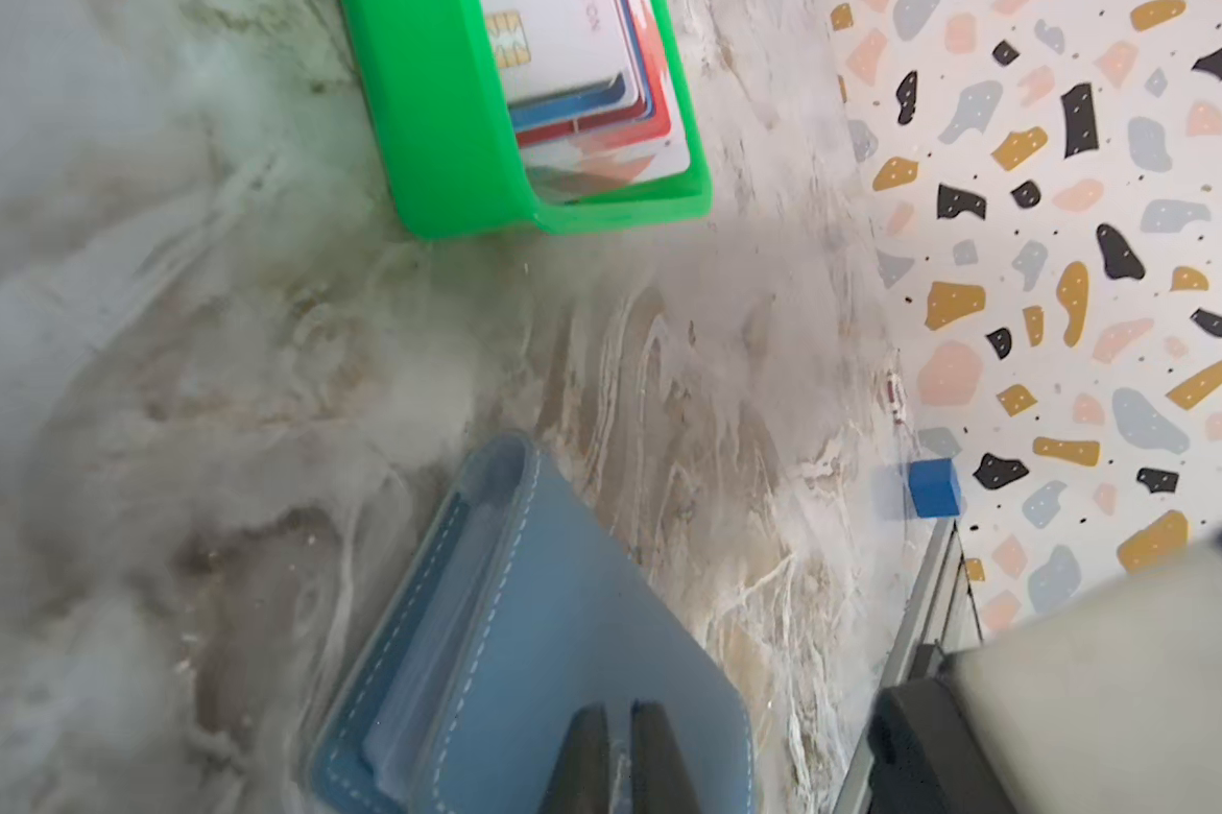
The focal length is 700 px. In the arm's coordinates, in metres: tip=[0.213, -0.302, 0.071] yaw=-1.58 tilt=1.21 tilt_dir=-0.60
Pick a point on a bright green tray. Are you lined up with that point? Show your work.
Bright green tray: pixel (389, 20)
Going straight down, the gripper lands at: (376, 732)
Error right in the picture: about -0.030 m
Error up in the picture: about 0.119 m
Picture right, in the arm's axes = (cos(yaw), sin(yaw)) = (cos(-1.58), sin(-1.58)) = (-0.009, -1.000)
Picture up, in the arm's axes = (-sin(yaw), cos(yaw)) = (1.000, -0.009)
Move = error right * picture right + error up * picture up = -0.030 * (-0.009, -1.000) + 0.119 * (1.000, -0.009) = (0.119, 0.029) m
New position = tip + move = (0.213, -0.302) + (0.119, 0.029) = (0.332, -0.273) m
Distance to move = sqrt(0.119^2 + 0.029^2) = 0.122 m
Lined up (within 0.02 m)? 0.122 >= 0.02, so no
